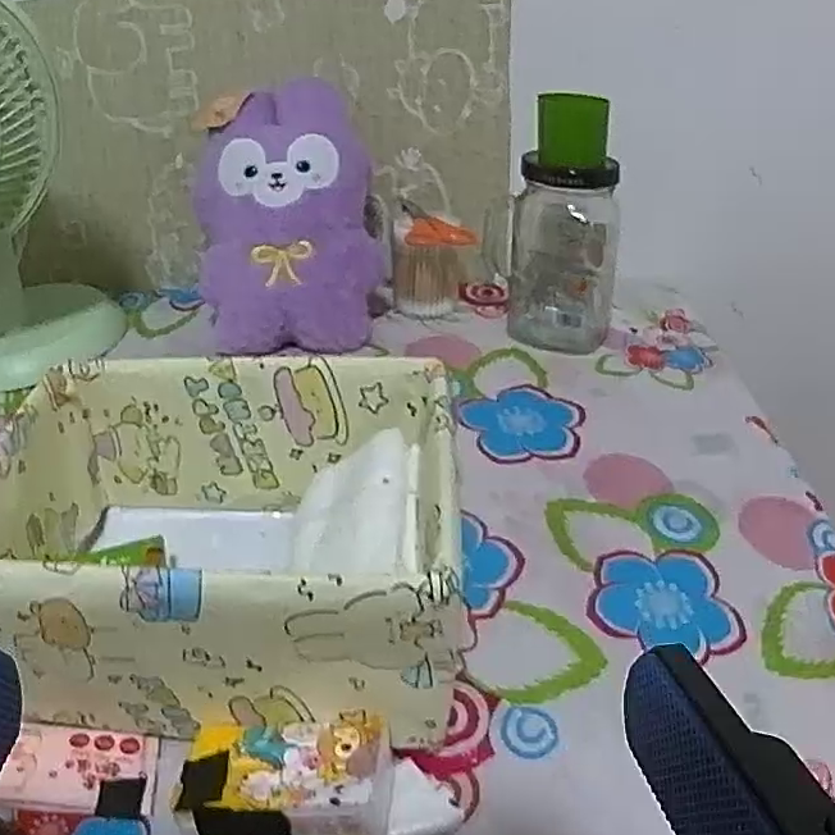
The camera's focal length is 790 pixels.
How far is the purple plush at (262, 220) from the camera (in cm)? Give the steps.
Real size ≈ 12.9 cm
Opposite edges: (199, 226), (369, 211)
Size in the image = √((369 - 199)² + (226 - 211)²) = 171 px
Depth = focal length · real size / size in the image = 790 · 12.9 / 171 = 59.6 cm
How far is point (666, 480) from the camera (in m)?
0.431
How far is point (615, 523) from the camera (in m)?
0.404
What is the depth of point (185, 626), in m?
0.257
